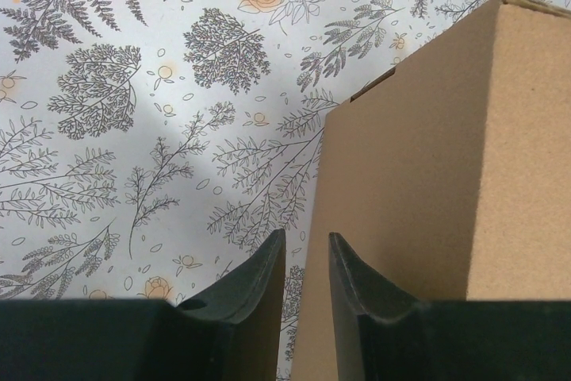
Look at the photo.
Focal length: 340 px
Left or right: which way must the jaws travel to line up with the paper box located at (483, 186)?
right
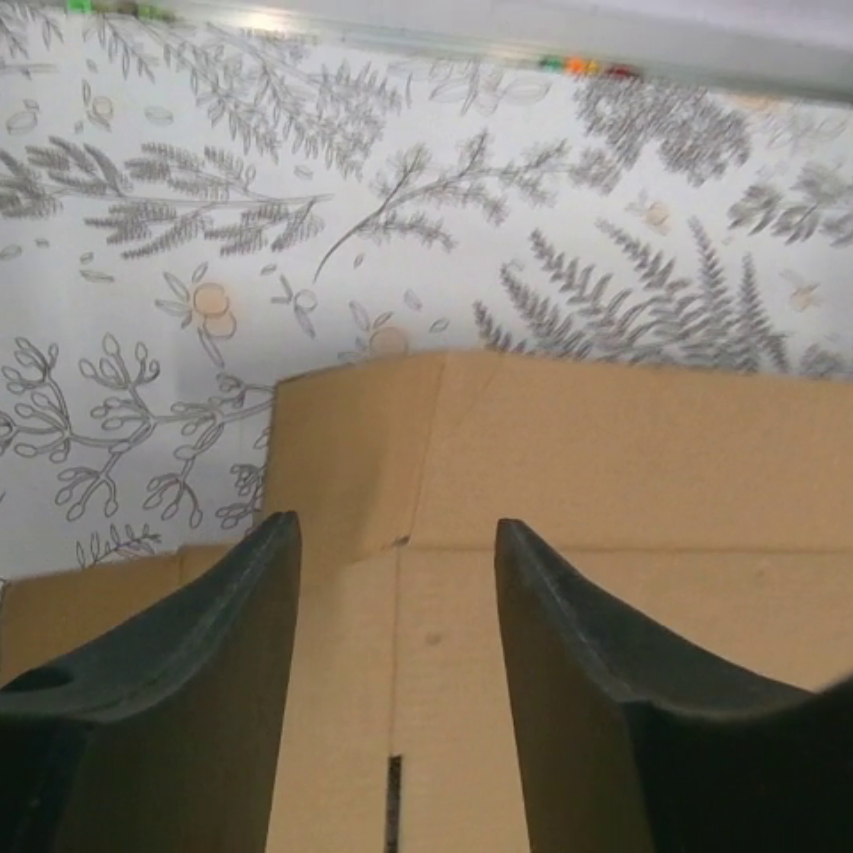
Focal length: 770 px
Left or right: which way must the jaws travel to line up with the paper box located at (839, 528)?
right
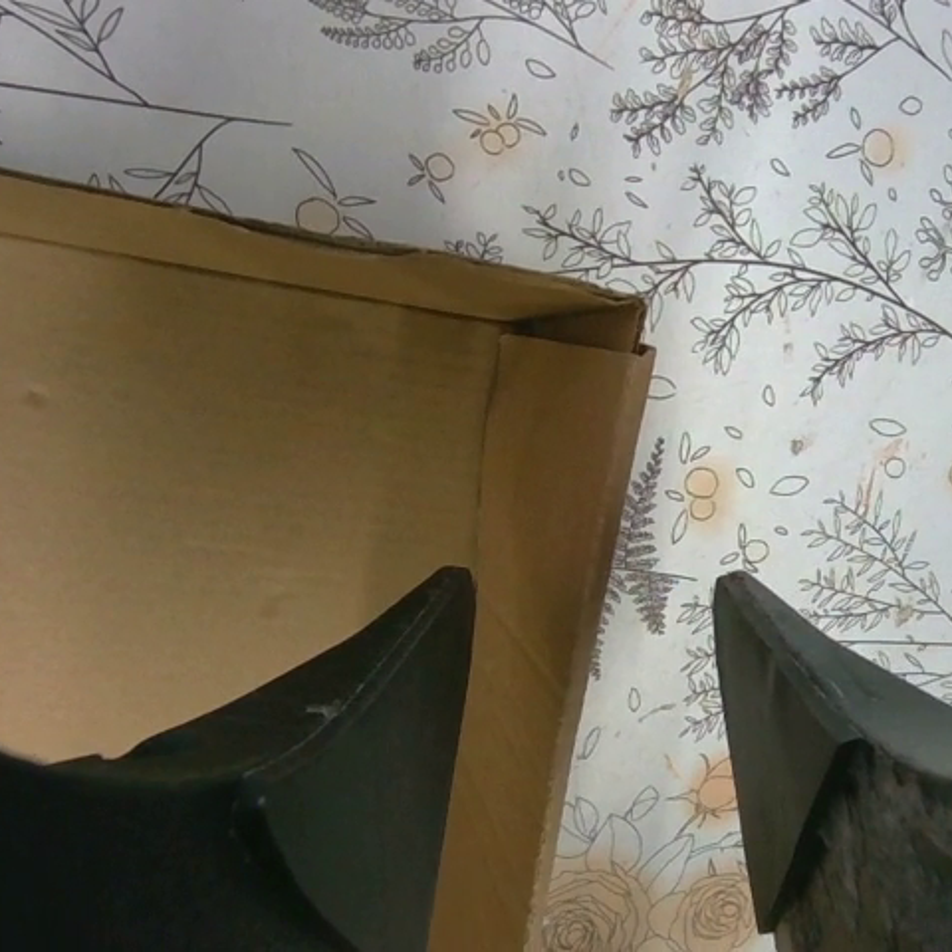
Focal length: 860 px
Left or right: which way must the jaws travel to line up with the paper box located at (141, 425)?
left
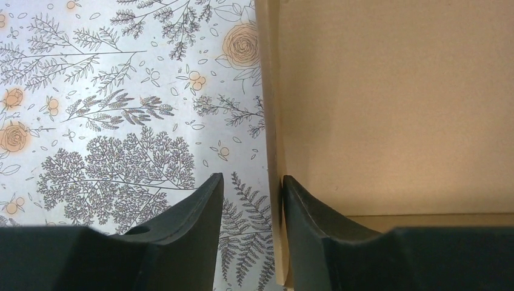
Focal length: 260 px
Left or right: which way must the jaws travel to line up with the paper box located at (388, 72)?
right
